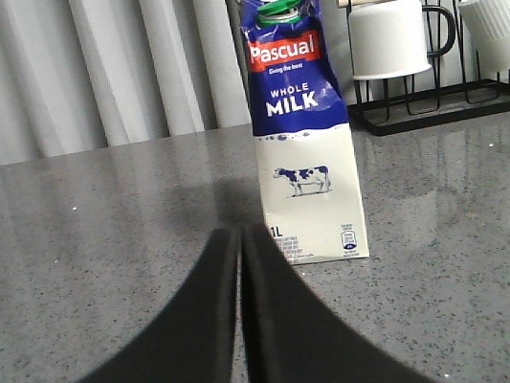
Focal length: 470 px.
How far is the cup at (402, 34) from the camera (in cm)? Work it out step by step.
Real size ≈ 8.9 cm
Edge pixels: (400, 0), (406, 75)
Size in pixels = √((406 − 400)² + (75 − 0)²) = 75 px
Distance from the camera = focal length × real size ÷ size in pixels = 470 × 8.9 ÷ 75 = 55.8 cm
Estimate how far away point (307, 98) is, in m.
0.317
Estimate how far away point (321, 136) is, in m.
0.319
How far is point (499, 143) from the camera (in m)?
0.516
